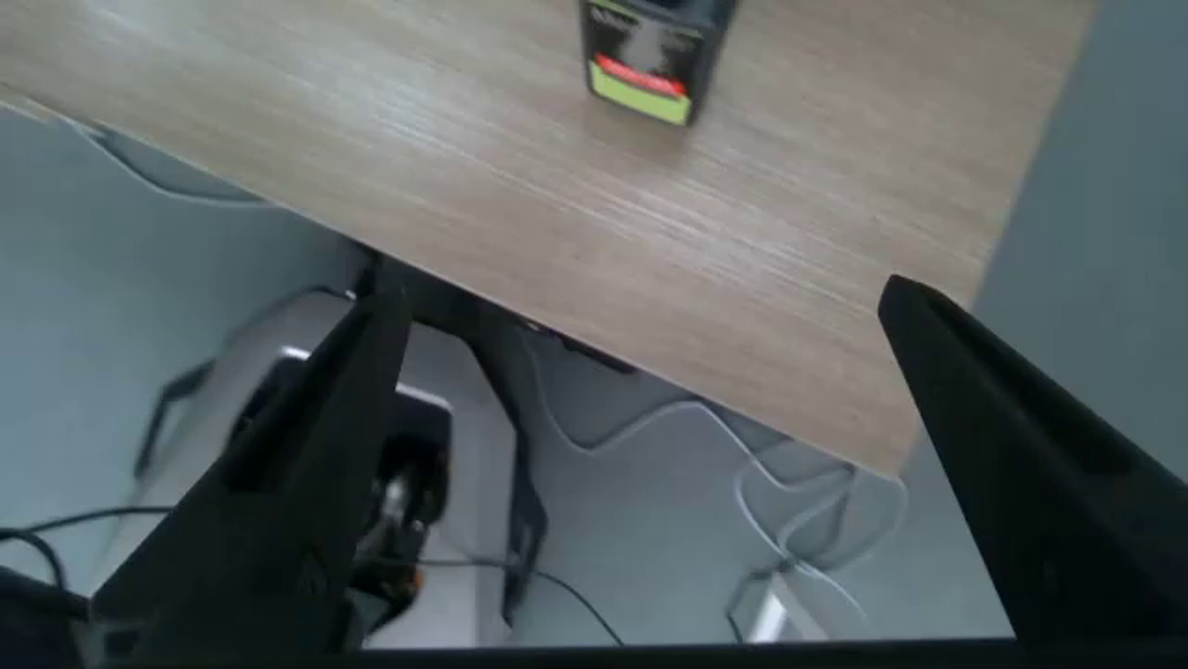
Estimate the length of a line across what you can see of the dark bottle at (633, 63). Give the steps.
Actual size ≈ 6.3 cm
Edge pixels: (583, 63), (713, 63)
Size in the image = 713 - 583 = 130 px
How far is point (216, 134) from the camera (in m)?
0.348
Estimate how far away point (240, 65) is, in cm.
34.8
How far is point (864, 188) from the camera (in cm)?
34.4
